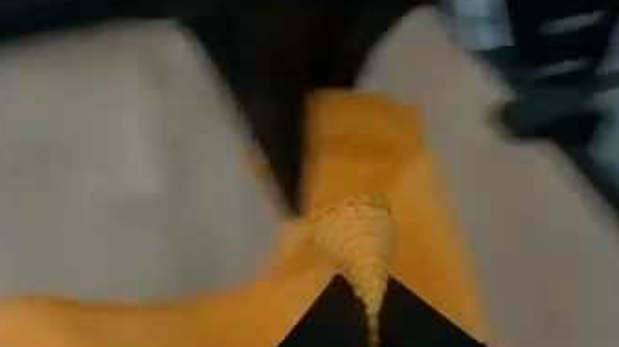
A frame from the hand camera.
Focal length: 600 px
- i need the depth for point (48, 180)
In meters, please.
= 0.305
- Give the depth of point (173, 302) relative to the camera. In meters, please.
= 0.229
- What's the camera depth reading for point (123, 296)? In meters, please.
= 0.254
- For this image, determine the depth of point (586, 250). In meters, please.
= 0.263
